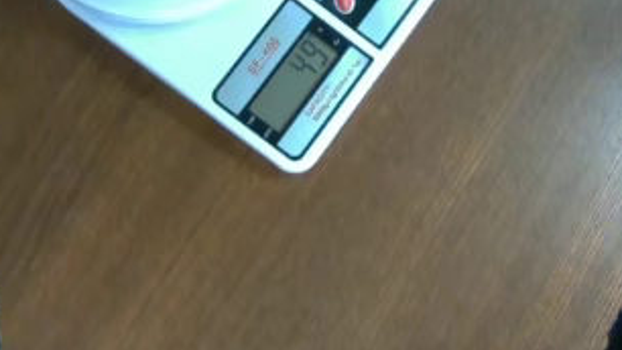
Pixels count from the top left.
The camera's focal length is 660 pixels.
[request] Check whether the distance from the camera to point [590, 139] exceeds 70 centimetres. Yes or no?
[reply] no
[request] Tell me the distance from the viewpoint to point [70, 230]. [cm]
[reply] The z-distance from the camera to point [70, 230] is 34.6 centimetres.
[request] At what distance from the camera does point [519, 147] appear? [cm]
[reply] Point [519, 147] appears at a camera distance of 35.5 centimetres.
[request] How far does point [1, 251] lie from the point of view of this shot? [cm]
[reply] Point [1, 251] appears at a camera distance of 34.5 centimetres.
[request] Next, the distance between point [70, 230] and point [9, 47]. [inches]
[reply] In the real scene, point [70, 230] and point [9, 47] are separated by 4.2 inches, point to point.
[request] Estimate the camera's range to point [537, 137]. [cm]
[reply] Point [537, 137] lies at roughly 35.5 centimetres from the camera.
